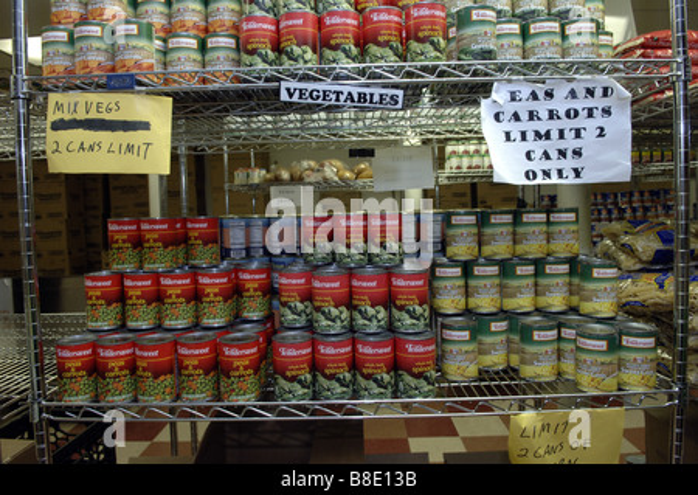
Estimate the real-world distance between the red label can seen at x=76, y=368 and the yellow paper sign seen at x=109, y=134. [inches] 16.2 inches.
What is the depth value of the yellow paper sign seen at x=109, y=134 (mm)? 1068 millimetres.
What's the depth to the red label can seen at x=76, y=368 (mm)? 1101 millimetres.
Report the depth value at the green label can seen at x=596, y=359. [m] 1.099 metres.
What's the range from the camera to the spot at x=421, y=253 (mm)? 1309 millimetres.
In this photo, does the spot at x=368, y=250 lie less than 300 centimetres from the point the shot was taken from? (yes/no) Yes.
